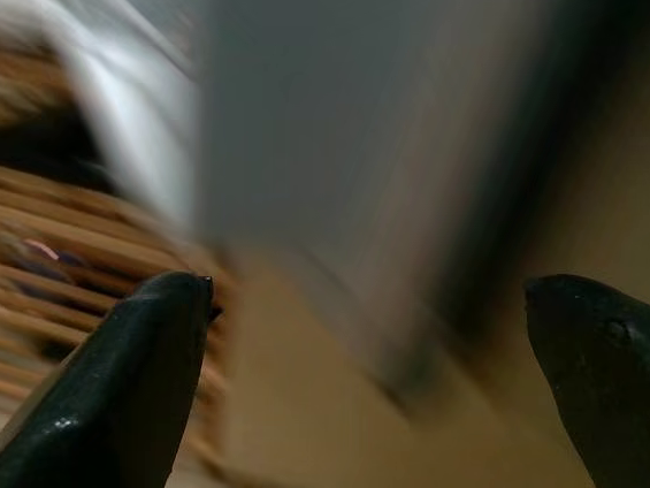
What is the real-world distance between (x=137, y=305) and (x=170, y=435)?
0.022 metres

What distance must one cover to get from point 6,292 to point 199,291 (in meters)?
0.920

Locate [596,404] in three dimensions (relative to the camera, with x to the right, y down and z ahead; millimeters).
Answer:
(46, 27, 76)

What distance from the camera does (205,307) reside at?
0.094 metres

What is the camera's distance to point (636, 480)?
6.9 centimetres

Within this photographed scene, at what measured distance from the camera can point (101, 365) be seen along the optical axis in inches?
2.49

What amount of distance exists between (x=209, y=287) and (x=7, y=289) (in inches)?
35.65

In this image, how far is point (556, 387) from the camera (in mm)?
92

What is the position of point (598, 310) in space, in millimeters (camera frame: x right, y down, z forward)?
(46, 11, 76)

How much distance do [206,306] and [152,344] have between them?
0.084 ft

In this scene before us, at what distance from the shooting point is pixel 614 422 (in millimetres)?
72

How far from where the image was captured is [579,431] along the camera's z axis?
8.4 centimetres

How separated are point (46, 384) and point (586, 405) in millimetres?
85

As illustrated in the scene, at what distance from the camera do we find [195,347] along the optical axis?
87 millimetres

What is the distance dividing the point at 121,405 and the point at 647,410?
7.3 cm

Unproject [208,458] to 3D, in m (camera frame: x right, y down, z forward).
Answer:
(-0.211, 0.390, 0.845)

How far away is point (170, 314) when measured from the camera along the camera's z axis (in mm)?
77

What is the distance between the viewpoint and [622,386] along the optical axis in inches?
2.73
